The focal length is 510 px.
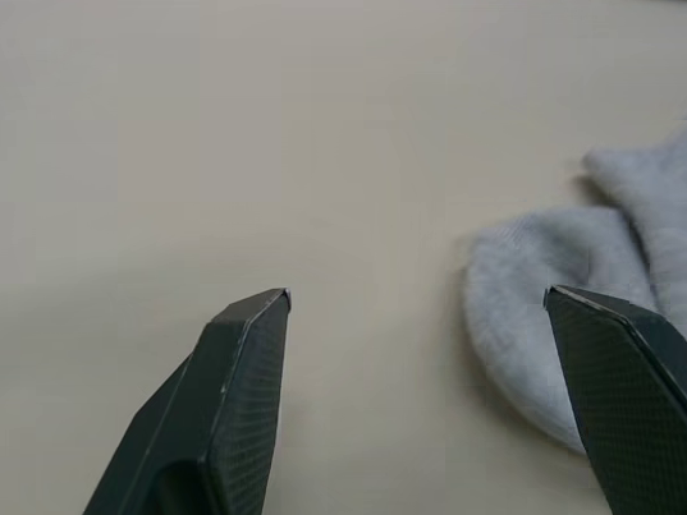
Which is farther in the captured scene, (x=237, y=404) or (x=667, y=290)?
(x=667, y=290)

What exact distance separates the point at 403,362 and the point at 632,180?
10.7 centimetres

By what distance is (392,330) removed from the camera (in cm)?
12.3

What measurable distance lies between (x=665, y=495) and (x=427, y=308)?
72mm

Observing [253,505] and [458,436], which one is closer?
[253,505]

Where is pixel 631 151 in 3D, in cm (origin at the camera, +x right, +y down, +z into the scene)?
(10.3, -3.8, 17.4)

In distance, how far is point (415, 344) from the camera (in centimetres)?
12.1

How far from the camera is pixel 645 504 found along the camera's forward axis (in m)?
0.064

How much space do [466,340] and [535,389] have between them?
0.066 feet

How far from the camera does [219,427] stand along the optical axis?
61 mm

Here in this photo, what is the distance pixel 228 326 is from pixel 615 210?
13.5 centimetres

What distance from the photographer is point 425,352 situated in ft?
0.392

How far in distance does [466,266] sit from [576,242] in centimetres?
3.4

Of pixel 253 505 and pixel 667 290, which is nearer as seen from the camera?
pixel 253 505

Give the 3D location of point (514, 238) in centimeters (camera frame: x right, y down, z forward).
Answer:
(4.9, -0.6, 14.3)

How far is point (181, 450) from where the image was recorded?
0.058 meters

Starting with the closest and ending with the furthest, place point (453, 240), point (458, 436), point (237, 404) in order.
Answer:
1. point (237, 404)
2. point (458, 436)
3. point (453, 240)

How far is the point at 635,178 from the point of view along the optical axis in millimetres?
164

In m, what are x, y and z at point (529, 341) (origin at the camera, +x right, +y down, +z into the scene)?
(0.045, 0.021, 0.120)

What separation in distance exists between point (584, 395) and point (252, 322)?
5.6 centimetres

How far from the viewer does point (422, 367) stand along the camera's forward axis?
0.116 metres

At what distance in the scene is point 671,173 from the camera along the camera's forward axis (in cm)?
16.7

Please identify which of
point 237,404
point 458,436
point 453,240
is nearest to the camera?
point 237,404
